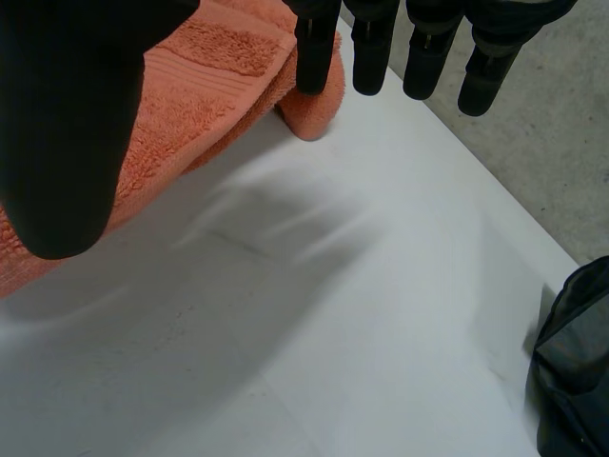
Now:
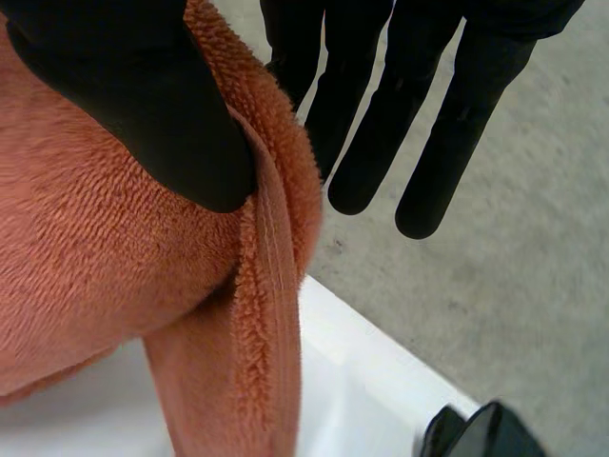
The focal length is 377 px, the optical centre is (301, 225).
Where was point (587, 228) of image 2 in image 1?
out of view
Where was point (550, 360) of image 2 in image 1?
out of view
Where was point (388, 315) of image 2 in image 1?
[523, 178]
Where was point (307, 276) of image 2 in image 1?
[441, 123]
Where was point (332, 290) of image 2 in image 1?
[464, 143]
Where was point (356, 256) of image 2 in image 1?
[505, 107]
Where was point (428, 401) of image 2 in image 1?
[553, 264]
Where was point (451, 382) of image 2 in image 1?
[573, 257]
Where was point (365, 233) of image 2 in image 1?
[525, 81]
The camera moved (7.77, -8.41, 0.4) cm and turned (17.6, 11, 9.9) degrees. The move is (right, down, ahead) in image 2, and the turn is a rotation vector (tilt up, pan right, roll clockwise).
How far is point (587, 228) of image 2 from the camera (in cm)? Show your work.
Same point in image 1: out of view, so can't triangulate
Estimated depth ≈ 50.5 cm
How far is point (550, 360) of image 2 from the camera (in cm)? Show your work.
Same point in image 1: out of view, so can't triangulate
Estimated depth ≈ 54.4 cm
